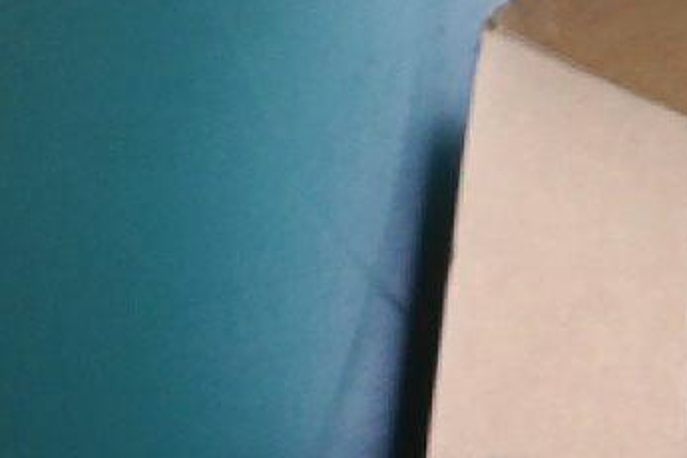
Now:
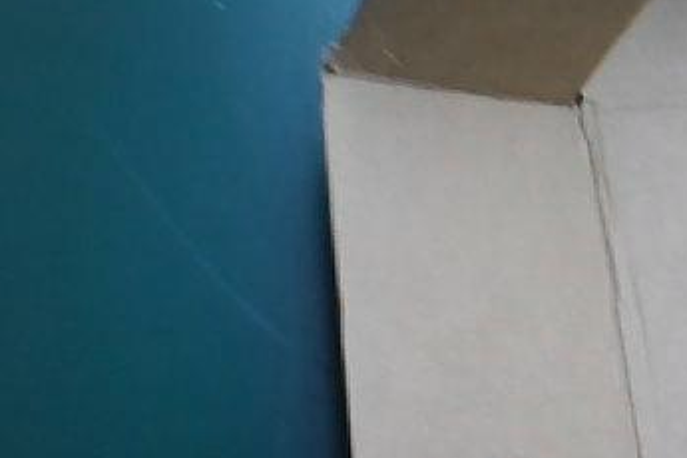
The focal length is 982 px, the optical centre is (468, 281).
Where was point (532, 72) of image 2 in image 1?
[675, 80]
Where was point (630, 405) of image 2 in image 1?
out of view
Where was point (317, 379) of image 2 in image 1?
[404, 321]
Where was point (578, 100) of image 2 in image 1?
out of view
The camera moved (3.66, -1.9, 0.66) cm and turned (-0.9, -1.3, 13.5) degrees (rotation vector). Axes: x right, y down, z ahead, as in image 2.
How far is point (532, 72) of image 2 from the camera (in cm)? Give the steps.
In image 1: (675, 80)
Lens distortion: small
Corrected for the turn = (675, 80) rotated by (0.9, 1.3, -13.5) degrees = (644, 17)
Parallax in x = 644 - 532 = 112 px
Pixels from centre = 644 - 468 = 176 px
Depth = (focal length * move right - pixels from centre * move ahead) / parallax = (982 * 3.66 - 176 * 0.66) / 112 = (3594.12 - 116.16) / 112 = 3477.96 / 112 = 31.1 cm
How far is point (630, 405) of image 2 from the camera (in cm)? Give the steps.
In image 1: out of view, so can't triangulate
Depth by eye ~ 31.5 cm
